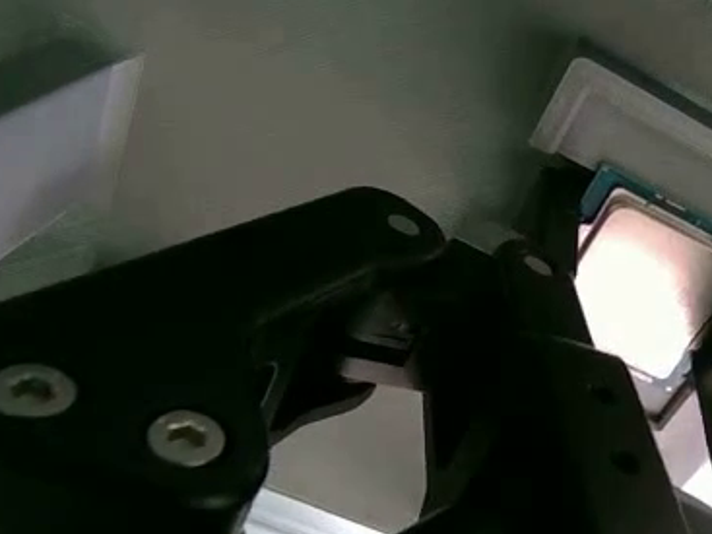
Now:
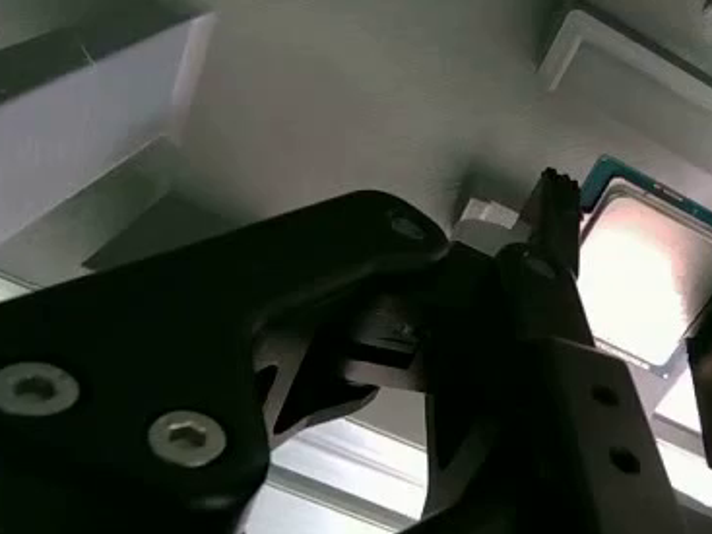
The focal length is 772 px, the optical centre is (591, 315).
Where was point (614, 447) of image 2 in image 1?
on the gripper
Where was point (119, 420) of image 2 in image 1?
on the gripper
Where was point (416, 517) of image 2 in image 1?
out of view
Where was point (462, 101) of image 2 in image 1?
[444, 161]
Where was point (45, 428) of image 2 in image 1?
on the gripper
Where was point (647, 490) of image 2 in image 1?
on the gripper
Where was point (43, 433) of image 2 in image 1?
on the gripper
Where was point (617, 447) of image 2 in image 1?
on the gripper
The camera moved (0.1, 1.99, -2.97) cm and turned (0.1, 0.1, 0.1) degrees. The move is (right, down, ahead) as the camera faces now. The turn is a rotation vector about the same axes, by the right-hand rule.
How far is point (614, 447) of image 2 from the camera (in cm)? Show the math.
Match in image 1: it moves with the camera, so can't triangulate
Depth ≈ 8.3 cm
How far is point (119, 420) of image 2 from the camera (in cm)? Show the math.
Match in image 1: it moves with the camera, so can't triangulate
Depth ≈ 6.6 cm
